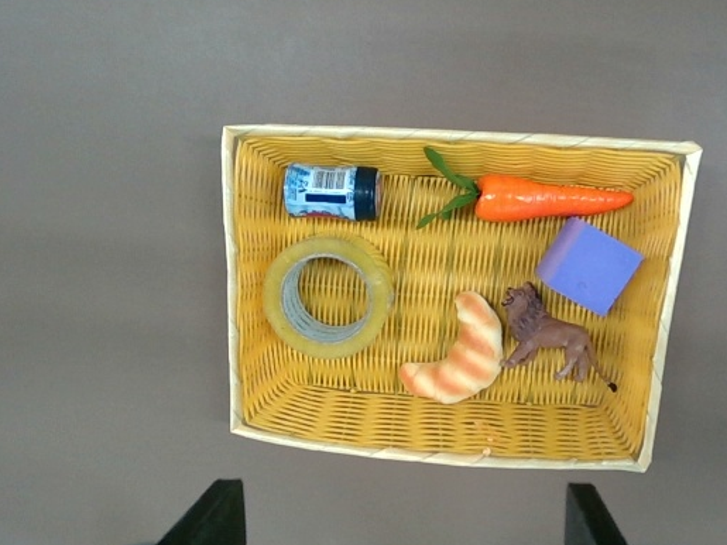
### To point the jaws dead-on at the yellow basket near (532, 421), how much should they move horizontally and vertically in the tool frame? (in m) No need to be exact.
0.10 m right and 0.10 m down

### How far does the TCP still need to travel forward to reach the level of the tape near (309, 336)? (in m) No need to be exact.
0.34 m

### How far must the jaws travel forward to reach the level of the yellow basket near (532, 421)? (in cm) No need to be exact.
36 cm

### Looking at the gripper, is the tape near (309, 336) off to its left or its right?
Left

